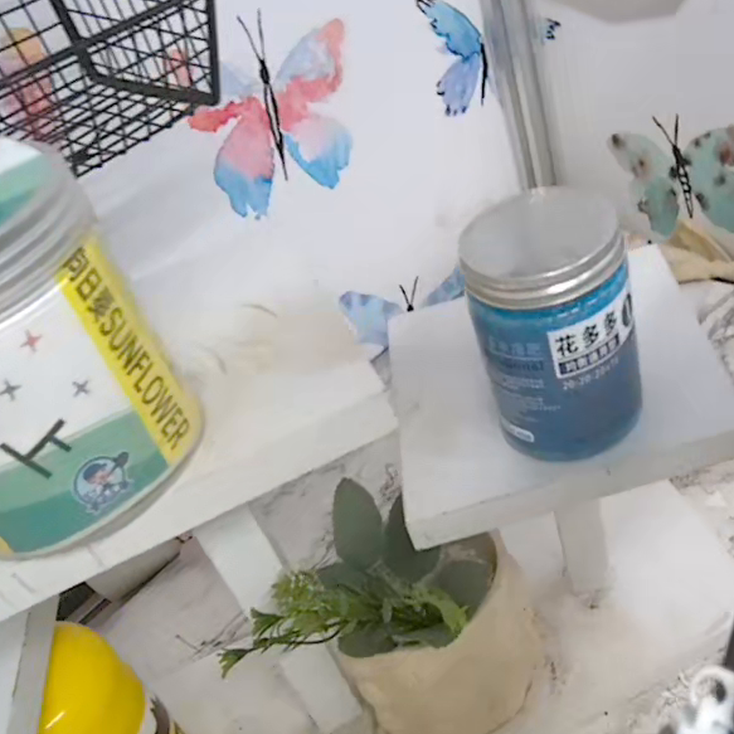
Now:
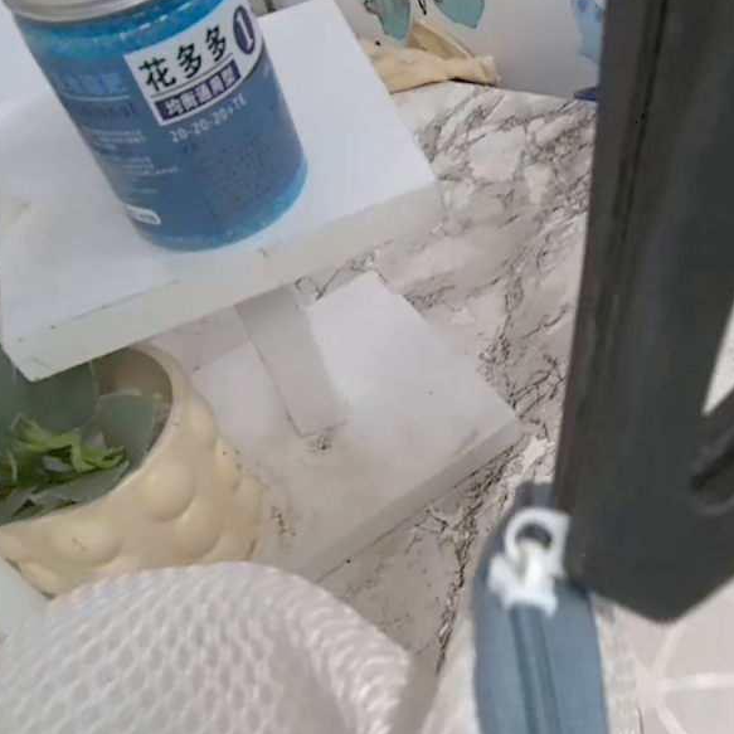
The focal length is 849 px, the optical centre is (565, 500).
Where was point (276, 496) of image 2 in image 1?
[550, 646]
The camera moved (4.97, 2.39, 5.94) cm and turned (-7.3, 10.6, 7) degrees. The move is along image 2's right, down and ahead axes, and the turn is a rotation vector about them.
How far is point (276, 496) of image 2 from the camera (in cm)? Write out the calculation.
Match in image 1: (550, 646)
Lens distortion: small, but non-square pixels can throw off triangulation
Depth ~ 40.9 cm
